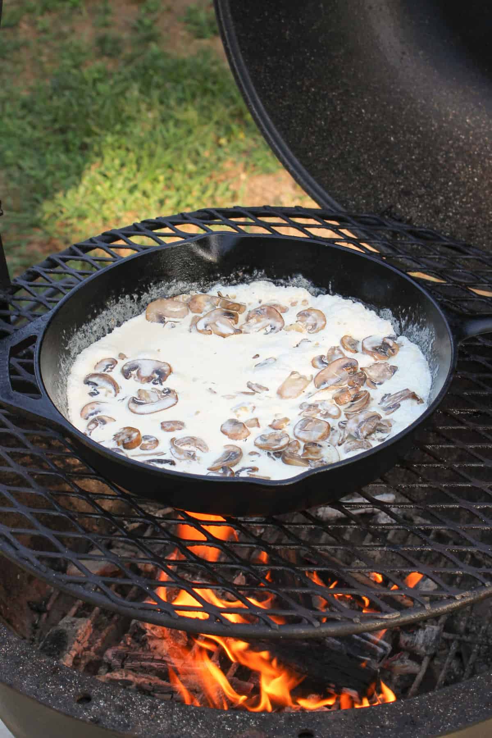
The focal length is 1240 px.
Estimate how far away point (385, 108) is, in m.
1.36
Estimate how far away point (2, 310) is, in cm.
112.5
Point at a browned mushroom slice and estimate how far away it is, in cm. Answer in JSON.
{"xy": [146, 370], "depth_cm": 102.8}
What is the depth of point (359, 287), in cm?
110.3
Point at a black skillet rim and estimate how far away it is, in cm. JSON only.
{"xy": [217, 478], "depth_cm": 83.0}
